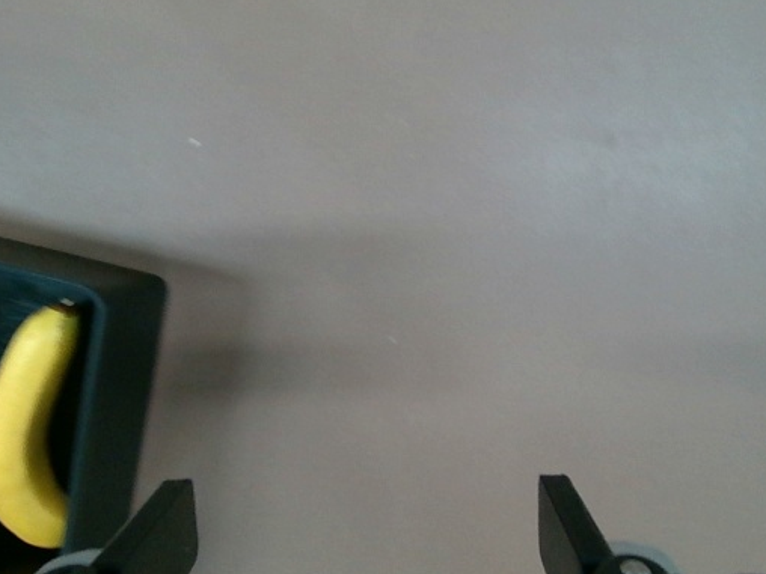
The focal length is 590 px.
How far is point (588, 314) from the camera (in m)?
0.41
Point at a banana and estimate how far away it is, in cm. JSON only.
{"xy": [15, 475], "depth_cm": 38.1}
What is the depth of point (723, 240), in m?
0.39
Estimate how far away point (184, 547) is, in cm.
14.2
